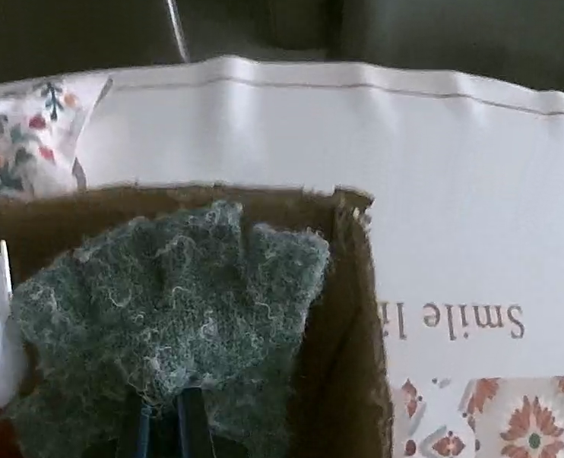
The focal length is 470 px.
Tell me the distance between the camera and the spot at column 236, row 320. A rough figure will do.

The depth is 12 cm.

What is the distance between the camera and the spot at column 230, row 275? A rough figure will do.

The depth is 12 cm.

Is the spot at column 208, row 406 or is the spot at column 341, row 244 the farther one from the camera?

It would be the spot at column 341, row 244.

What's the distance between the spot at column 512, row 48 and the spot at column 248, row 336? A rough figure will do.

About 51 cm, straight-line.

What's the depth to the spot at column 248, row 336? A rough figure will do.

Depth: 12 cm.

Less than 30 cm between the lens and the spot at column 512, row 48?

No.

